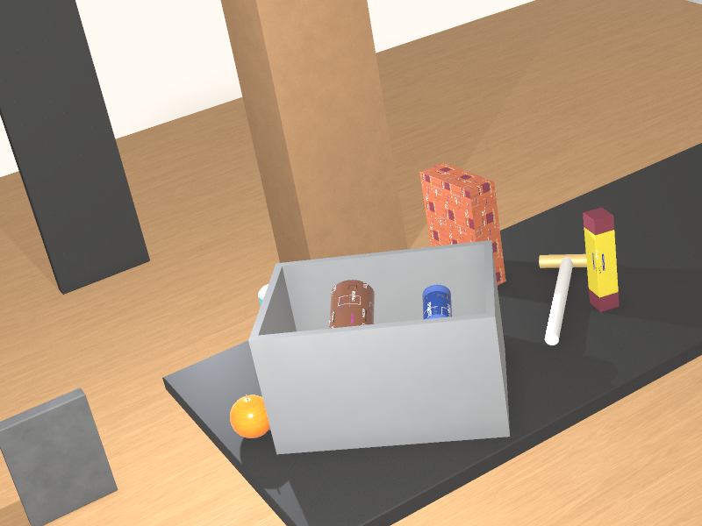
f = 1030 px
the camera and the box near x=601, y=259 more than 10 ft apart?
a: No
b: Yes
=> a
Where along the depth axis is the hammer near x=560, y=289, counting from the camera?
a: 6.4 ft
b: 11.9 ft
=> a
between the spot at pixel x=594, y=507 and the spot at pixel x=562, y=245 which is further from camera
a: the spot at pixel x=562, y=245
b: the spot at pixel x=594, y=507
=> b
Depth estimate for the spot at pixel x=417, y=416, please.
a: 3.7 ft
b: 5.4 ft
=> b
